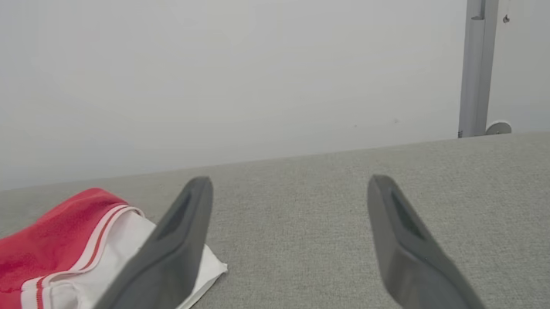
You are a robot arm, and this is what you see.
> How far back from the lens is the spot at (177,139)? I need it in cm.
65 centimetres.
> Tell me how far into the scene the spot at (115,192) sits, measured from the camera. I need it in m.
0.47 metres.
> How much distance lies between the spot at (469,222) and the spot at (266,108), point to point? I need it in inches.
14 inches.
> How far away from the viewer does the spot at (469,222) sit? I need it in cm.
33 centimetres.
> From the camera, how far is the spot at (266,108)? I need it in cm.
62 centimetres.
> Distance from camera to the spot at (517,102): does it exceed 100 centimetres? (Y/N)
N.
